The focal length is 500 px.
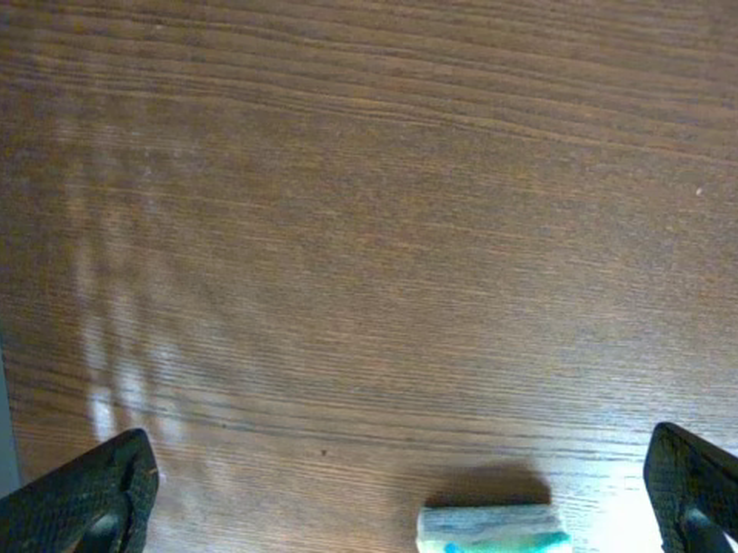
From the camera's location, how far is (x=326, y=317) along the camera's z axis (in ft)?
0.82

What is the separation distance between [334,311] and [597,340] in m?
0.13

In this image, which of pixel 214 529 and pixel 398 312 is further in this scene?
pixel 214 529

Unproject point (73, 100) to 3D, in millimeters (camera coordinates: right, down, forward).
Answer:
(-138, -83, 243)

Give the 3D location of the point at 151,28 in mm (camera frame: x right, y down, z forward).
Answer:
(-98, -112, 232)

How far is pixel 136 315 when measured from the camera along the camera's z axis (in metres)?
0.26

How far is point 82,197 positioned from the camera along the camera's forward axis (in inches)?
9.92

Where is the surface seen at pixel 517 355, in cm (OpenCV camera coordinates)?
(7.4, 4.0, 24.4)

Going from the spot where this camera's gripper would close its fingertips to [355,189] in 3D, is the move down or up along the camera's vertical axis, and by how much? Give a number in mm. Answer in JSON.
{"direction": "up", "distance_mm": 75}

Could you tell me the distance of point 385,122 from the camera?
0.750ft

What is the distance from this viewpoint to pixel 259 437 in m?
0.27

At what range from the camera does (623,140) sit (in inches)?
8.59

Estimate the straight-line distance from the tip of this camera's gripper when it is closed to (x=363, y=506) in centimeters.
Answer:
19.8

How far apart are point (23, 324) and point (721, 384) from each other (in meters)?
0.36

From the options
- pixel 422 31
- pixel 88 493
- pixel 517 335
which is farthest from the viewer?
pixel 517 335

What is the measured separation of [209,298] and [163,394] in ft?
0.20

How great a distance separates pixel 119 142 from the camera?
0.802 feet

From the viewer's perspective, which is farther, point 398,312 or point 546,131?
point 398,312

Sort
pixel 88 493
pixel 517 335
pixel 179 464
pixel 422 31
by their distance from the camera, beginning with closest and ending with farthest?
pixel 88 493 → pixel 422 31 → pixel 517 335 → pixel 179 464

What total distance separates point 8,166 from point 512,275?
250mm

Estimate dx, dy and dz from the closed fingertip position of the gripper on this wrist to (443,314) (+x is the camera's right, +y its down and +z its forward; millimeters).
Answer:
(31, -15, 149)

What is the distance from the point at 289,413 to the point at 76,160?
0.16 meters

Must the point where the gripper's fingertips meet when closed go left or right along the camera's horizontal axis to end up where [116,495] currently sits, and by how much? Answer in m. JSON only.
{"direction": "left", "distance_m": 0.048}

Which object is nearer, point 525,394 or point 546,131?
point 546,131

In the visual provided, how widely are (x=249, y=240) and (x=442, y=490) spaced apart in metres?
0.17

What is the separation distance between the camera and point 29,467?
28.7cm

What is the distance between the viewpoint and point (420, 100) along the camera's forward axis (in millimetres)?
225
